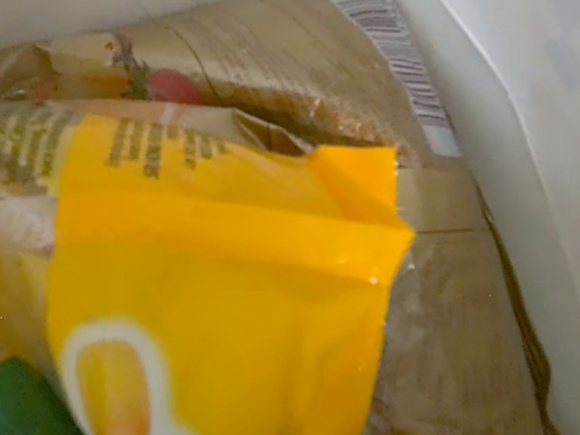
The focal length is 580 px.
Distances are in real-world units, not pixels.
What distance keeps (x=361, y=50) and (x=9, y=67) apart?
0.324 ft

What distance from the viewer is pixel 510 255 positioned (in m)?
0.192

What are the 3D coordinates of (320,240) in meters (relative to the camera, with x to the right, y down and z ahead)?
(0.003, 0.003, 0.085)

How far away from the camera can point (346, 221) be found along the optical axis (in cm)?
8.7

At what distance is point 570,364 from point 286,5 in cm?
12.5

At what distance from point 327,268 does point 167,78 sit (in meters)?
0.080

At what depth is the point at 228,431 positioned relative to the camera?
2.93 inches

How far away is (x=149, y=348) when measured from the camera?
0.246ft

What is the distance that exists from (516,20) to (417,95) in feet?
0.132

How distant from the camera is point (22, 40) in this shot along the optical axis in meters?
0.147

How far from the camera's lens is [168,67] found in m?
0.146

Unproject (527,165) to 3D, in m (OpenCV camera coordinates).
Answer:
(0.061, -0.014, 0.166)

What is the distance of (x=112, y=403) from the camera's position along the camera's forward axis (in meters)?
0.072

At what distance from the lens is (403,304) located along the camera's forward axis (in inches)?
6.13

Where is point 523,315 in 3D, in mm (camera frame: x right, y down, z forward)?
(67, 26, 192)

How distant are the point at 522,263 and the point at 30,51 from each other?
15.3cm

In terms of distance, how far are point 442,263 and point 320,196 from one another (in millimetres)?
76

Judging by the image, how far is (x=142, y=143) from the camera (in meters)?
0.090
